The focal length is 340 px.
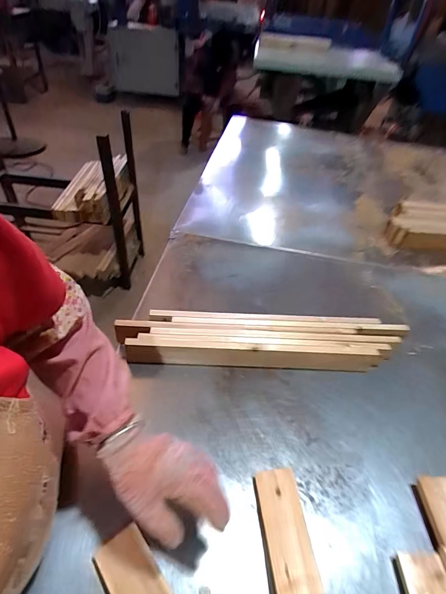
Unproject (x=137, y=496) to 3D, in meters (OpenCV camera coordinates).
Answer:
(-0.097, 0.225, 0.382)

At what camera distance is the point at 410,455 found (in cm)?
58.9

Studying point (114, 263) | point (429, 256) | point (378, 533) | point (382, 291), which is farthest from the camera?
point (114, 263)

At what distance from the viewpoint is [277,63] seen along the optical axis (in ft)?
6.801

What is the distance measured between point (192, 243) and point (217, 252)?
75mm

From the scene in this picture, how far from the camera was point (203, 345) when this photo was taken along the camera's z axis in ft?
2.151

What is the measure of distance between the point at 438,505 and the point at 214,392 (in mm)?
386

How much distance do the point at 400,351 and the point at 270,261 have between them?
38.7 cm

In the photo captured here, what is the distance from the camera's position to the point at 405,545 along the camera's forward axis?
1.605ft

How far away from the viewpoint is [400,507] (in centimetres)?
52.8

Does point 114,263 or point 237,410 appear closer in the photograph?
point 237,410

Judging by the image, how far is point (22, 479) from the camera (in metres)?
0.226

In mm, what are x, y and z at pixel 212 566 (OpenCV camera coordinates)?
(-14, 374, 469)

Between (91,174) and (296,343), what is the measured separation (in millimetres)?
1389

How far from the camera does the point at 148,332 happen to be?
2.236ft

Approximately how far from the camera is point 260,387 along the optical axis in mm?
658

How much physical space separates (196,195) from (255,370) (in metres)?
0.725

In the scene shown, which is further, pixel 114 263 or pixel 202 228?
pixel 114 263

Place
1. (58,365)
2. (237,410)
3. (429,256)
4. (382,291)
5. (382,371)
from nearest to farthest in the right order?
(58,365)
(237,410)
(382,371)
(382,291)
(429,256)

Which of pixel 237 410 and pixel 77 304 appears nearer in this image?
pixel 77 304

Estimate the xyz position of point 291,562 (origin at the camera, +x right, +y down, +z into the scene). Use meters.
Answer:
(0.091, 0.352, 0.448)

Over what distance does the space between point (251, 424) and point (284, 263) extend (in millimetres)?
462

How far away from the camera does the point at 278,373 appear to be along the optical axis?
688mm
